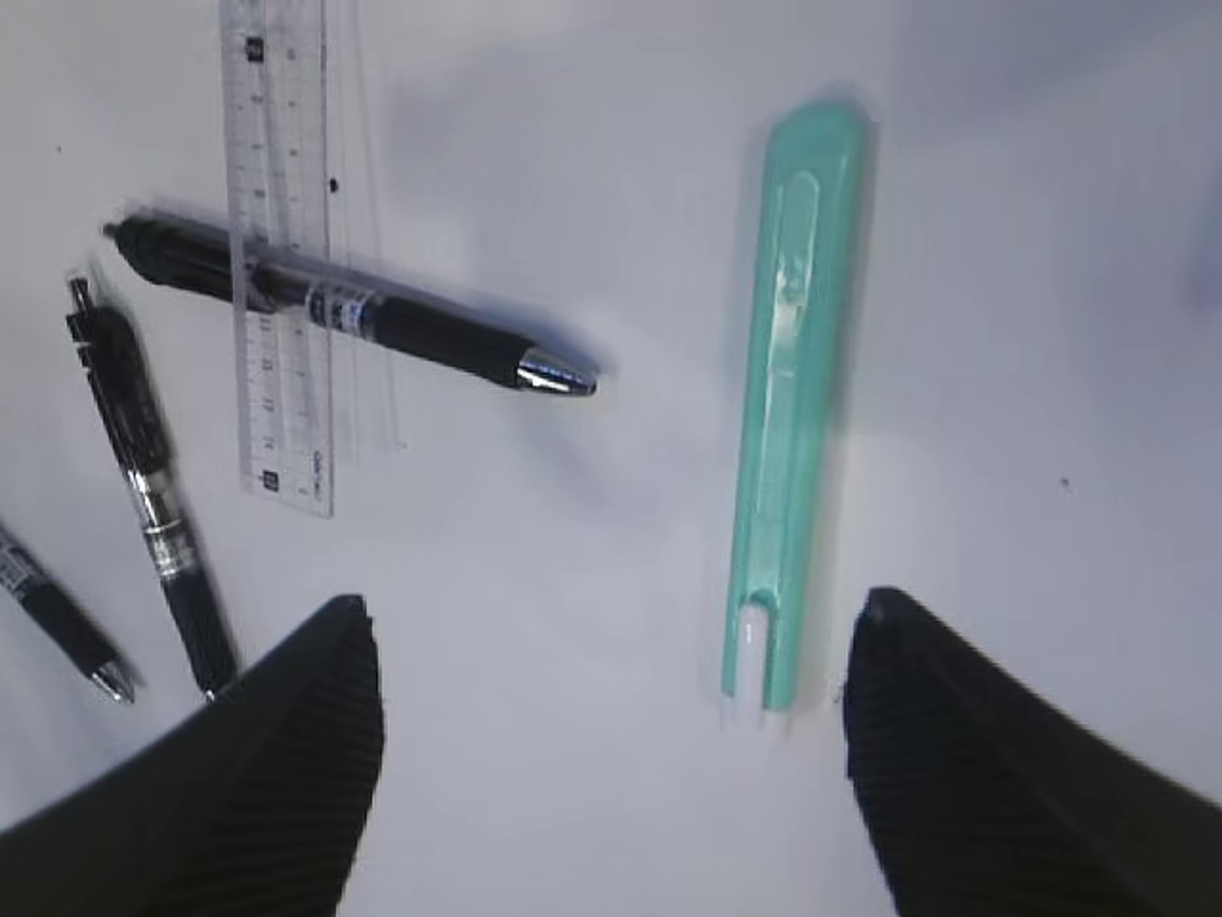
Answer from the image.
the mint-green knife at pixel (795, 394) width (real): 2cm.
the mint-green knife at pixel (795, 394) actual length: 10cm.
